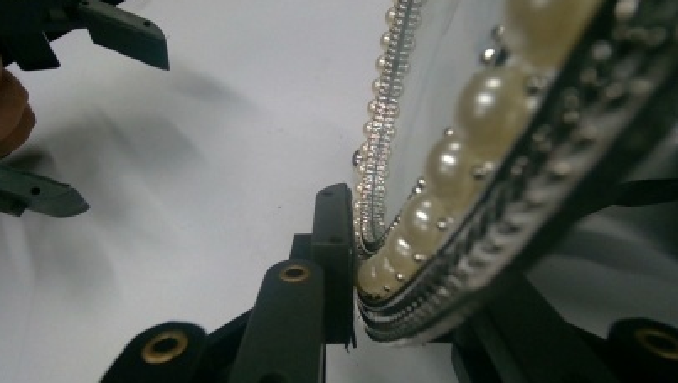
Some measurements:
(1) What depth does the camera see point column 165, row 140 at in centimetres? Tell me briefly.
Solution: The depth of point column 165, row 140 is 21.7 centimeters.
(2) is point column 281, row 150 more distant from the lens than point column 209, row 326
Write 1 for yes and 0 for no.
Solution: 1
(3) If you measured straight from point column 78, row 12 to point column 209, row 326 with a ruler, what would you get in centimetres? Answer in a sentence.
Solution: distance from point column 78, row 12 to point column 209, row 326 is roughly 16.3 centimeters
